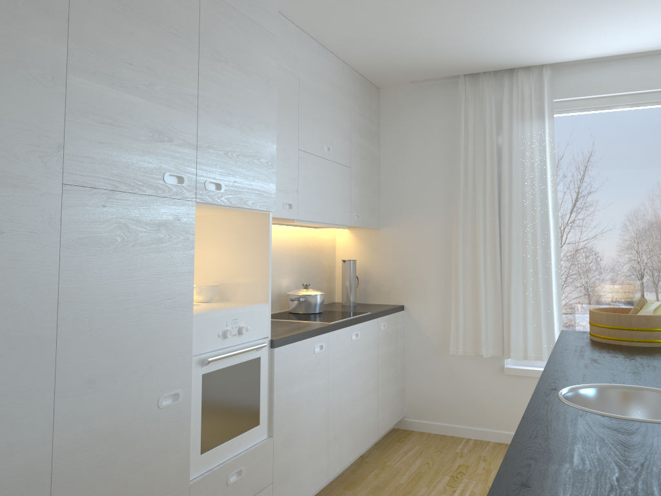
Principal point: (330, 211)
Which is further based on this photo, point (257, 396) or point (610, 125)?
point (610, 125)

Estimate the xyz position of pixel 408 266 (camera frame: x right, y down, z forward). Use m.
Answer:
(0.62, 0.43, 4.49)

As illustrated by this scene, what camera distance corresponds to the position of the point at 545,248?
13.2 feet

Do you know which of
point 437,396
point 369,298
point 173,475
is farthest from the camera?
point 369,298

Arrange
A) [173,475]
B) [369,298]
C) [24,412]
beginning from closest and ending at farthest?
[24,412] < [173,475] < [369,298]

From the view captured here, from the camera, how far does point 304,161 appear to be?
344 cm

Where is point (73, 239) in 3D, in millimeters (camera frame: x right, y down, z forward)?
(-747, 79, 1660)

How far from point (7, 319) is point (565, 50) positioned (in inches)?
142

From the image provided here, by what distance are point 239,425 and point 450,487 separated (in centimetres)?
155

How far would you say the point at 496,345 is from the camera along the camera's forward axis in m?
4.09

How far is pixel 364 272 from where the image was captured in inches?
183

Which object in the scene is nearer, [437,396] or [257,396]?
[257,396]

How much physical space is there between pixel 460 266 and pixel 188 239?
2.60 metres

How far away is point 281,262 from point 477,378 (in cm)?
170

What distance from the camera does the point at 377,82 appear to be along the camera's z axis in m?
4.52

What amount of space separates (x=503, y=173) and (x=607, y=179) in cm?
71

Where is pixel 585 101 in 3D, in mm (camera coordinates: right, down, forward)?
(1825, -788, 4085)

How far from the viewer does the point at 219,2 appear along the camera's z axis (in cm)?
235

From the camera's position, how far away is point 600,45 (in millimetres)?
3702

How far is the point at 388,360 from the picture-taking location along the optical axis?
4127mm

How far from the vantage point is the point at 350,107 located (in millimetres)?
4117

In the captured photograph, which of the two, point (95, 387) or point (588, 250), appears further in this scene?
point (588, 250)

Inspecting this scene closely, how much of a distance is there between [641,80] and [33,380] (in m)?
3.98
